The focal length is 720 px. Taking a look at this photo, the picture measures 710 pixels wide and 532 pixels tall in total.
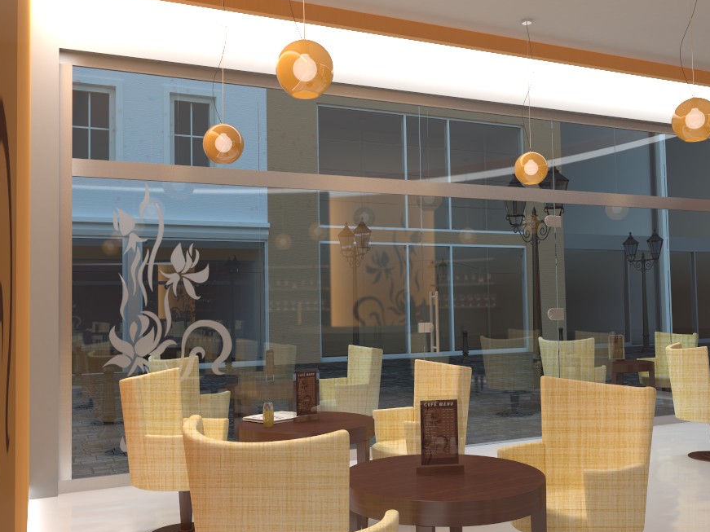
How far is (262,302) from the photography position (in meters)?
6.41

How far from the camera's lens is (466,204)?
7.32m

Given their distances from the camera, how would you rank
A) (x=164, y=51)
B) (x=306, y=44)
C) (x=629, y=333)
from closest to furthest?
(x=306, y=44), (x=164, y=51), (x=629, y=333)

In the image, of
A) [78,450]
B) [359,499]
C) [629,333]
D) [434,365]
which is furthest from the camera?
[629,333]

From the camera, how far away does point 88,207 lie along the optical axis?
19.3ft

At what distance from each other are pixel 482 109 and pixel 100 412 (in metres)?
4.66

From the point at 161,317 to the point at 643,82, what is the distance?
5.82 meters

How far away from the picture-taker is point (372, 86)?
22.6 feet

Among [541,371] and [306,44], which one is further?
[541,371]

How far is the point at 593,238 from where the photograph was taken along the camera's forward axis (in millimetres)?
7956

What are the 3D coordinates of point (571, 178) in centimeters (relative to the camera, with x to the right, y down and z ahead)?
(238, -97, 789)

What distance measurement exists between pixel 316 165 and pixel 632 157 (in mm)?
3885

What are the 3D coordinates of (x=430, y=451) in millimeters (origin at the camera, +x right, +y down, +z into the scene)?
(327, 802, 3102)

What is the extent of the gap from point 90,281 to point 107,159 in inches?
39.7

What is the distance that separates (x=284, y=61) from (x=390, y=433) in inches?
108

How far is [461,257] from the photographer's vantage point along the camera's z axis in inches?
286

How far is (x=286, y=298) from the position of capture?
21.3ft

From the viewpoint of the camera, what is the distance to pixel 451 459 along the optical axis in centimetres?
311

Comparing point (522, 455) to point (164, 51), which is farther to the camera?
point (164, 51)

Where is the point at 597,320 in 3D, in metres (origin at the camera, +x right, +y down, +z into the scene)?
(2.68, 0.60, 7.91)

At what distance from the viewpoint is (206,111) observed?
6.32 meters

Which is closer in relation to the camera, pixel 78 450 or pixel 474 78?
pixel 78 450

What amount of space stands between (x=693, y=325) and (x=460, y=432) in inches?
254
